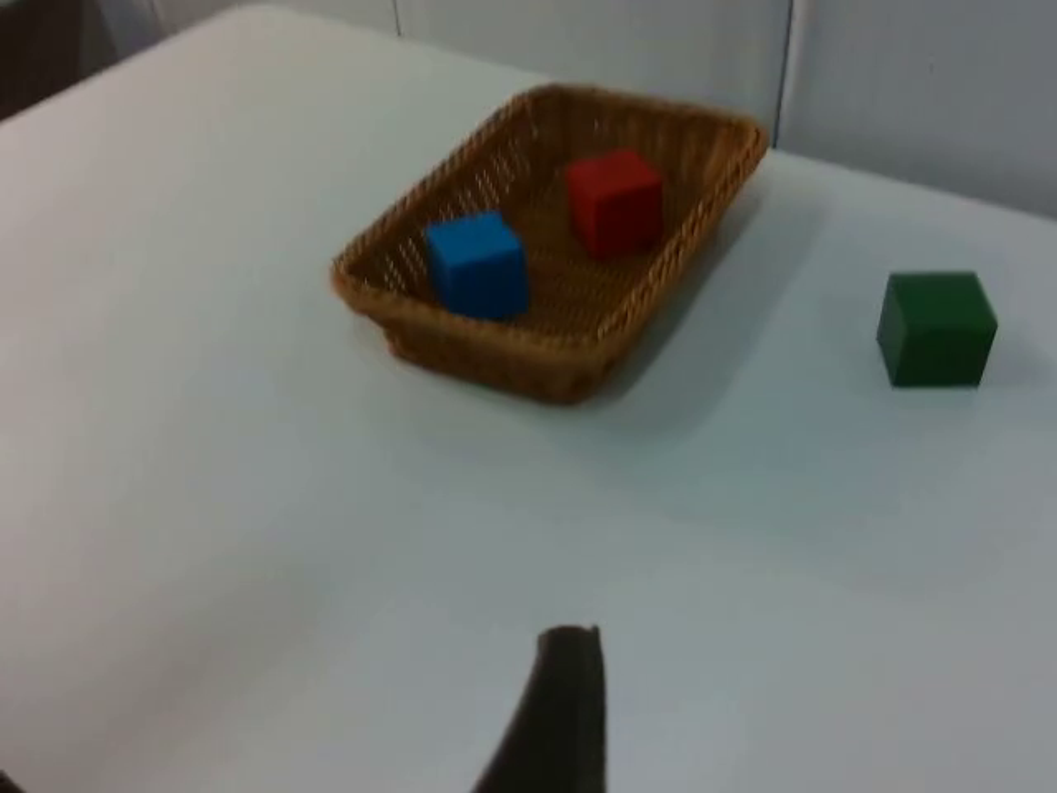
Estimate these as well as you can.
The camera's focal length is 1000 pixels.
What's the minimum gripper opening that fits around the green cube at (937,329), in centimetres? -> roughly 6.5 cm
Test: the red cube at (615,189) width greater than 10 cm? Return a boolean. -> False
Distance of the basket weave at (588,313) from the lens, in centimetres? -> 64.1 cm from the camera.
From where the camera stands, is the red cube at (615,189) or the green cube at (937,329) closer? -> That's the green cube.
